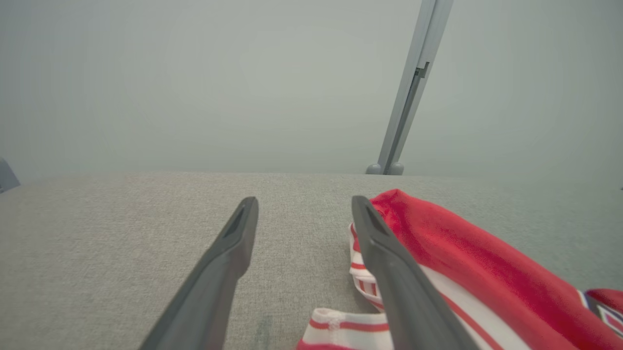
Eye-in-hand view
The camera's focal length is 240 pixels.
Tell me how far it is between the grey post @ (408, 97) and the garment @ (462, 272). Roughly is fine.

0.55 metres

I want to know how far the garment @ (462, 272) is from the camera. Roughly is fine.

0.13 metres

Guess how far the grey post @ (408, 97) is from the lens. Roughly is fine.

0.59 metres

closer to camera: pixel (506, 151) or pixel (466, 202)?

pixel (466, 202)

Which is nearer in depth, pixel (469, 70) or pixel (178, 201)?

pixel (178, 201)

What's the range from the camera to pixel (66, 228)? Roughly is fine.

0.22 metres

Which one is more distant from the lens: pixel (287, 290) or pixel (104, 216)?

pixel (104, 216)

